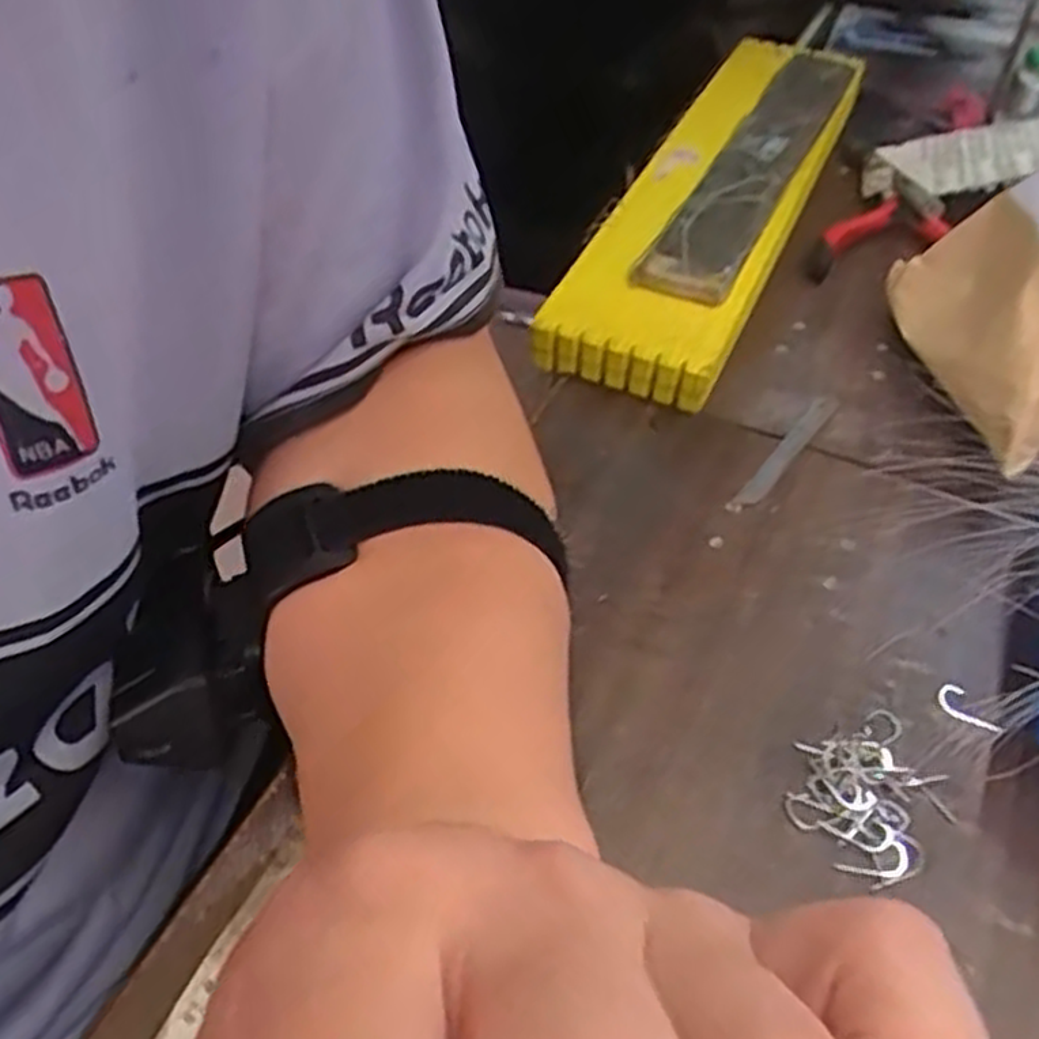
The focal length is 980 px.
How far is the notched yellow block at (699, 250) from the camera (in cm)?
53.2
